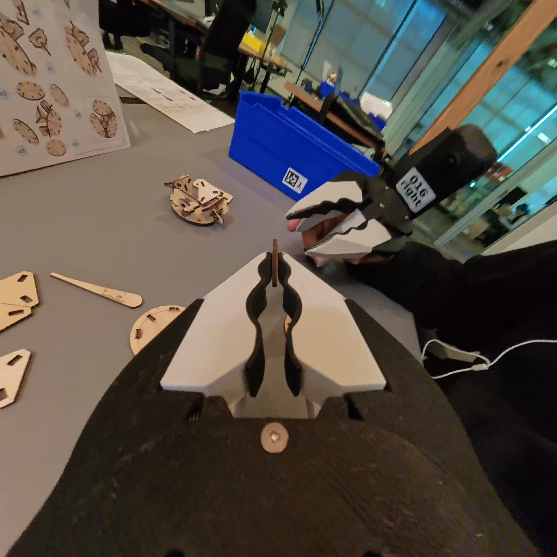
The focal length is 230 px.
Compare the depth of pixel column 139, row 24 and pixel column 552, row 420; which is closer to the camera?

pixel column 552, row 420

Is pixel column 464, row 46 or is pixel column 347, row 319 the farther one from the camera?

pixel column 464, row 46

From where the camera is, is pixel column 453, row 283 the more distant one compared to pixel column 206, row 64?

no

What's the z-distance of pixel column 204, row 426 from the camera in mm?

52 mm

